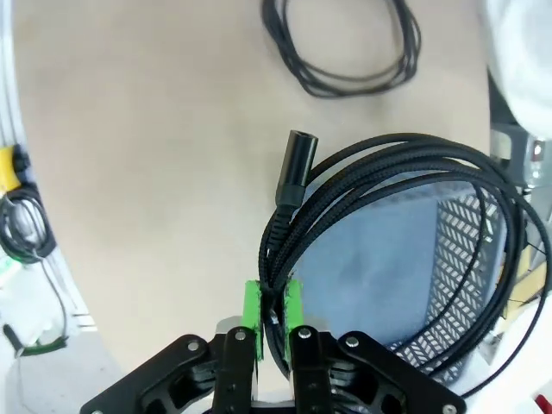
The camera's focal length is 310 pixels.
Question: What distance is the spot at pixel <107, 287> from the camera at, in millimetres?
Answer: 367 mm.

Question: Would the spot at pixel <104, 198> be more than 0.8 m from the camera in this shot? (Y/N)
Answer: N.

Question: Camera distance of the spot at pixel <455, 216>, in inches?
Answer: Somewhere near 13.4 in.

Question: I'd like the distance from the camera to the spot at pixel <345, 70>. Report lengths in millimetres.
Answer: Looks like 308 mm.

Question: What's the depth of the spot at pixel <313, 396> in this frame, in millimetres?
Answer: About 74 mm from the camera.

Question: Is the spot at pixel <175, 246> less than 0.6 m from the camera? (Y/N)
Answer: Y.

